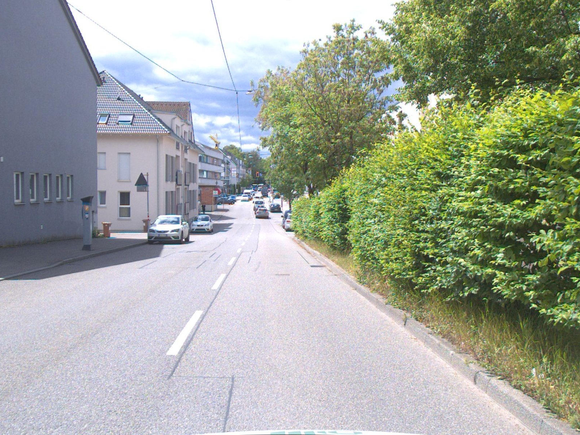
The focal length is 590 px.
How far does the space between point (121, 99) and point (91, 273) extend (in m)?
36.7

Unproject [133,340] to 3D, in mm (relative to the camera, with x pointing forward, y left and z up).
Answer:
(7227, 1931, -1444)

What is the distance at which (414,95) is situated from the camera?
13575mm

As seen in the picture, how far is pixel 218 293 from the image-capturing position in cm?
1155

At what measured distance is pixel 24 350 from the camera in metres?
6.65

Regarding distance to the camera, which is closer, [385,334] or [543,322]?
[543,322]

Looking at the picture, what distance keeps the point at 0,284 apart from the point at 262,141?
66.8 feet

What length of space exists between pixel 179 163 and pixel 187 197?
6.54 m

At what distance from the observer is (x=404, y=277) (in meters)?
8.85

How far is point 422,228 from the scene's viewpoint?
24.5ft

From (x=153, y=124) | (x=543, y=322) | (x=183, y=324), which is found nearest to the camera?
(x=543, y=322)

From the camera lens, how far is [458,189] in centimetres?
655

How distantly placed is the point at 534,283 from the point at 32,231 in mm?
23781

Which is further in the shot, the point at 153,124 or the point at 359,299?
the point at 153,124

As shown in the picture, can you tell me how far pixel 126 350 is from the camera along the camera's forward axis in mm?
6734

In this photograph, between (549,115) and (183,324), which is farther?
(183,324)

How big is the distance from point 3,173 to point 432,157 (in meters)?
19.4

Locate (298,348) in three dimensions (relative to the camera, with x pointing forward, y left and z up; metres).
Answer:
(6.91, -0.10, -1.47)

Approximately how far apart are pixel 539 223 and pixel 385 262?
5032mm

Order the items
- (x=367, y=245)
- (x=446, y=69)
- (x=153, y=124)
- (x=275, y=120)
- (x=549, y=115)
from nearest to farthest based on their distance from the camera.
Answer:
(x=549, y=115) < (x=446, y=69) < (x=367, y=245) < (x=275, y=120) < (x=153, y=124)

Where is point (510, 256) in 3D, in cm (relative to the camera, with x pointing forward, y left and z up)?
(537, -202, -34)

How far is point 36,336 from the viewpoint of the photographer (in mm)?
7387

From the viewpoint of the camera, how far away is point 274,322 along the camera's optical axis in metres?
8.61
